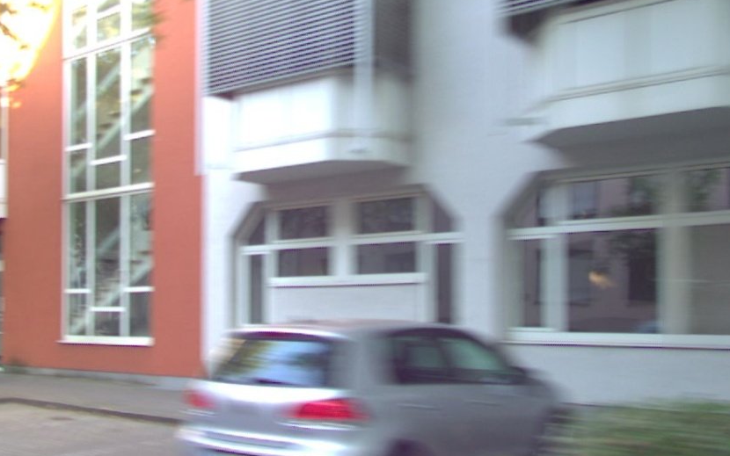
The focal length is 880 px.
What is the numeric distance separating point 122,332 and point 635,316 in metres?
10.1

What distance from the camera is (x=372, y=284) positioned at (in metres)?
12.9

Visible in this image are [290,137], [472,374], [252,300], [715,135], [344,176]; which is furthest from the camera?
[252,300]

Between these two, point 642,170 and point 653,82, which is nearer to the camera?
point 653,82

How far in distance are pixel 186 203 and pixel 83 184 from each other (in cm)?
404

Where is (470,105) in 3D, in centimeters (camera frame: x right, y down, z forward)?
(136, -155, 1200)

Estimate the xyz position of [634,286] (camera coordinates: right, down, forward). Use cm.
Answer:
(480, 106, 1654)

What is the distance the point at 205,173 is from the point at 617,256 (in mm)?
7232

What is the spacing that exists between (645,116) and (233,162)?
6742 mm

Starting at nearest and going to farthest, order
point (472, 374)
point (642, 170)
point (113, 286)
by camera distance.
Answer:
point (472, 374) < point (642, 170) < point (113, 286)

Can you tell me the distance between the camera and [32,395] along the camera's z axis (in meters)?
14.4

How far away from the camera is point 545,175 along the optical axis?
38.3 ft

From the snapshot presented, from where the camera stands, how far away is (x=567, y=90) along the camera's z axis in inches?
394

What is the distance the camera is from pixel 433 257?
490 inches

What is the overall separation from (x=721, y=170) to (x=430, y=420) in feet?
23.3

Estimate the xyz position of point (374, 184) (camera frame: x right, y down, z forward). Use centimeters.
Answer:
(10, -59, 1274)

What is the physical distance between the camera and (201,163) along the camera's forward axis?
15044 millimetres

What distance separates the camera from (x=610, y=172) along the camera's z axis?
1123 cm

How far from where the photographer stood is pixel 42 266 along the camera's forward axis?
17444 millimetres

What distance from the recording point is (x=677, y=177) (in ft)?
40.3

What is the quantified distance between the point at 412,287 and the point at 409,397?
6.41 metres

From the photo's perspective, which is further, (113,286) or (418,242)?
(113,286)

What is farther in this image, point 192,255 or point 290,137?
point 192,255
